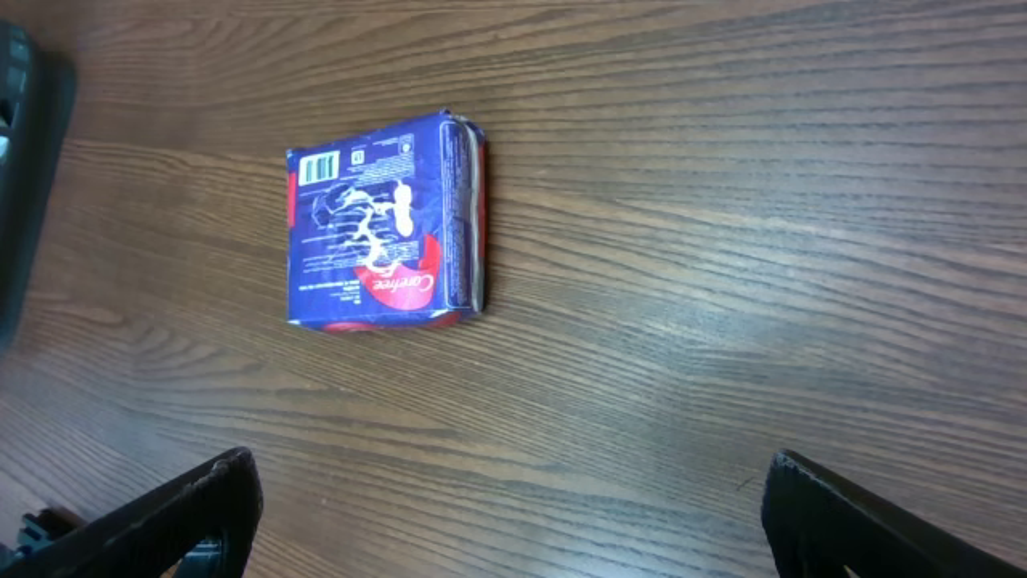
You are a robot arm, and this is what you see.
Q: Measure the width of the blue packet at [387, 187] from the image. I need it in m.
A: About 0.126 m
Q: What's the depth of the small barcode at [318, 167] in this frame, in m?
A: About 0.329 m
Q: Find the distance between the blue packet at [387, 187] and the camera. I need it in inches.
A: About 12.0 in
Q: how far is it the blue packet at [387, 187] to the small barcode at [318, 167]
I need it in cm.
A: About 5.7 cm
